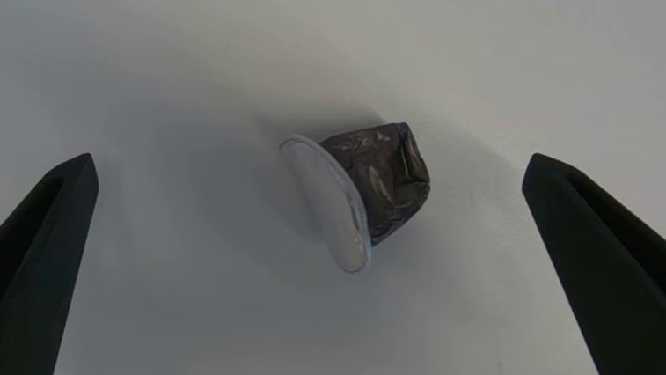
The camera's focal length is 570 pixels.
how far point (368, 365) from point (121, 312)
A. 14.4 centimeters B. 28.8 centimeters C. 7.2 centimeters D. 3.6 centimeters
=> C
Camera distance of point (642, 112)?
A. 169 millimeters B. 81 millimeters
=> A
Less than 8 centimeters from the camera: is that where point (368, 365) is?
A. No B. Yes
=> A
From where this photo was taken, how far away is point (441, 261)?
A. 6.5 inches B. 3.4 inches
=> A
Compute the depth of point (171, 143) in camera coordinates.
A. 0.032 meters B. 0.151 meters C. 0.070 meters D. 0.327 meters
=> B
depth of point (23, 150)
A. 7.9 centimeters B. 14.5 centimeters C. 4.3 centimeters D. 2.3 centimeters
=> B
